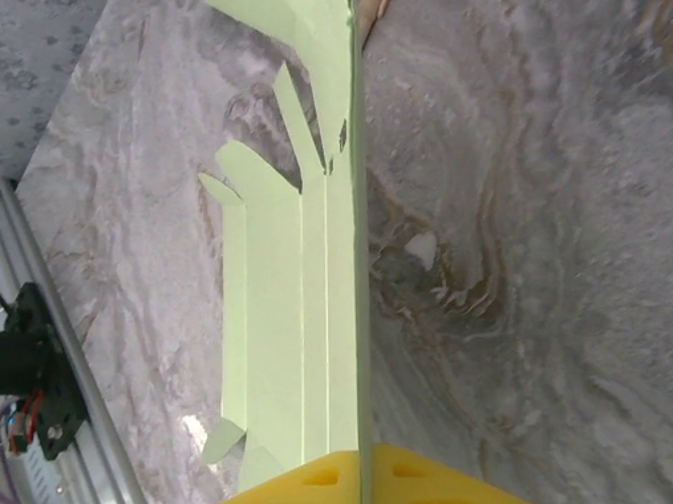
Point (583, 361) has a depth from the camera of 8.9 inches.
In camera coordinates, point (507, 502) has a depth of 2.7 inches.
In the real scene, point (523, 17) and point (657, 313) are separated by 6.7 inches, point to point.
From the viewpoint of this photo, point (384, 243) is 12.0 inches away.
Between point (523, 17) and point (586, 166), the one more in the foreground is point (586, 166).
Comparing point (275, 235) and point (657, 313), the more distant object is point (275, 235).
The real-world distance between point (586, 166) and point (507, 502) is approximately 8.4 inches.
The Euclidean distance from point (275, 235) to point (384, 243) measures 2.9 inches.
